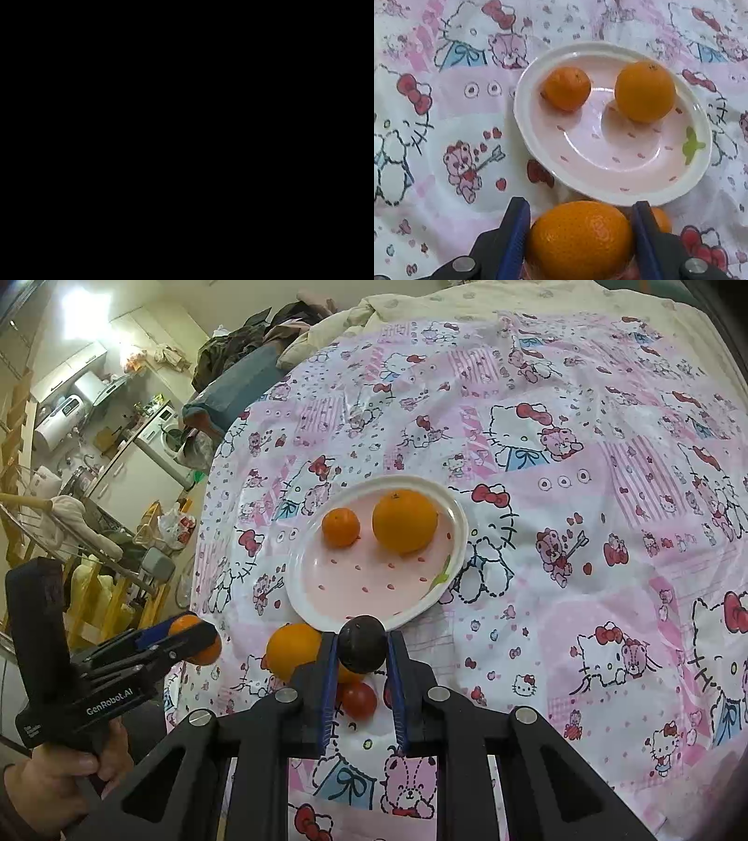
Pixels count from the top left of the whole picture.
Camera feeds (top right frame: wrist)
The width of the small mandarin at x=566, y=87 is 45 mm.
A gripper closing on the orange at x=644, y=93 needs an opening of about 63 mm.
Between the Hello Kitty cloth at x=406, y=111 and the small mandarin at x=566, y=87, the nearer to the camera turns out to be the Hello Kitty cloth.
The camera is separated from the orange at x=644, y=93 by 284 mm.
